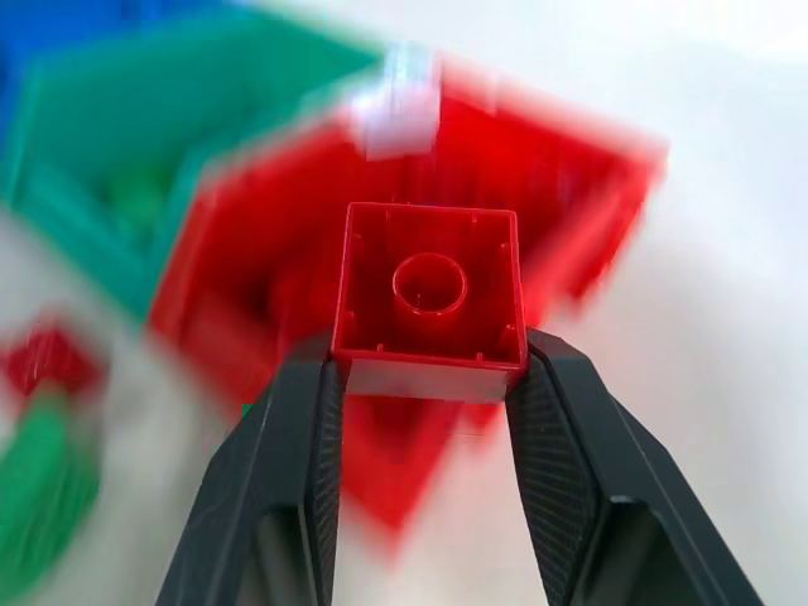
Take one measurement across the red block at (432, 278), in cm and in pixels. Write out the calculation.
Actual size ≈ 3.6 cm
Edges: (426, 398), (437, 208)
Size in the image = √((437 − 426)² + (398 − 208)²) = 190 px
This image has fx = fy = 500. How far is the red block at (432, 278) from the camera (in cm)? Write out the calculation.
Depth = focal length × actual size / size in the image = 500 × 3.6 / 190 = 9.5 cm
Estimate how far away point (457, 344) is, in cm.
9.5
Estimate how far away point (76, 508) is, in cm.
15.8
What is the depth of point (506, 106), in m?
0.222
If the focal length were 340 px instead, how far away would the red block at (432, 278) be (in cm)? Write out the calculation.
Depth = focal length × actual size / size in the image = 340 × 3.6 / 190 = 6.4 cm
